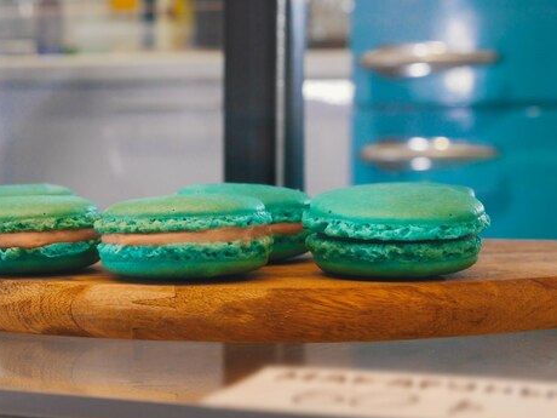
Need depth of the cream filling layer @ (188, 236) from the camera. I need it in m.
0.437 m from the camera.
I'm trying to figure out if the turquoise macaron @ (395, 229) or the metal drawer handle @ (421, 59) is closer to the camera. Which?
The nearer one is the turquoise macaron.
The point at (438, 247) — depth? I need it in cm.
I'd say 44.0 cm.
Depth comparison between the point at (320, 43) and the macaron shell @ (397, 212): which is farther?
The point at (320, 43) is further.
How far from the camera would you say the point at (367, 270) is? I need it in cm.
44.4 cm from the camera.
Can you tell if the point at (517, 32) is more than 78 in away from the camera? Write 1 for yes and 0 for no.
0
